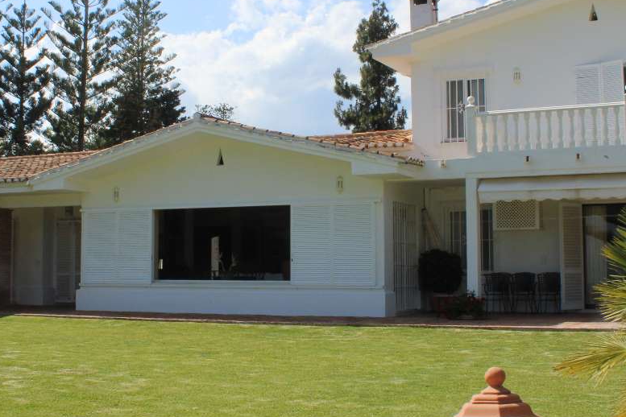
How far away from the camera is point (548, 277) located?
19.1 meters

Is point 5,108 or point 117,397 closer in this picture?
point 117,397

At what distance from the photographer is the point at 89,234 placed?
21.5 meters

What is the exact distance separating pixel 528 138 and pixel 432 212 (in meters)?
3.52

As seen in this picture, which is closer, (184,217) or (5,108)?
(184,217)

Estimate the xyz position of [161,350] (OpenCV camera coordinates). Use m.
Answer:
(-2.09, 1.96, 13.71)

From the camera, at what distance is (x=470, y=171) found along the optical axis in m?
18.0

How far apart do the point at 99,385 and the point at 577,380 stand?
501 centimetres

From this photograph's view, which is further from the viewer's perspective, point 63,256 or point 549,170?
point 63,256

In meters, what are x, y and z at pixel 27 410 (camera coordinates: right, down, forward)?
(-2.55, 1.81, 8.85)

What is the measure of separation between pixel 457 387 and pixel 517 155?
817 centimetres

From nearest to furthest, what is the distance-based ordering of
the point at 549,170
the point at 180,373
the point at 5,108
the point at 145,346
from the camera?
the point at 180,373 → the point at 145,346 → the point at 549,170 → the point at 5,108

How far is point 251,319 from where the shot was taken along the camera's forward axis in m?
18.5

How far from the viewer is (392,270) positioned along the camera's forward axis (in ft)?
61.8

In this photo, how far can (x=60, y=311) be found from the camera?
21038mm

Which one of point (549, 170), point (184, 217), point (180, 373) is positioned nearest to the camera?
point (180, 373)

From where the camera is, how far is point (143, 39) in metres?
39.4

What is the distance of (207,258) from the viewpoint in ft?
67.0

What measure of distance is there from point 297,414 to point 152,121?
31737 millimetres

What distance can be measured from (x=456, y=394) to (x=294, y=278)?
9.63 m

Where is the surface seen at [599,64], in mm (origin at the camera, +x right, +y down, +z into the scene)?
(5266, -2651, 18390)

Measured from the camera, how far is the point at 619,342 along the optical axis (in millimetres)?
5747

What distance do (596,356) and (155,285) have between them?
51.6 feet
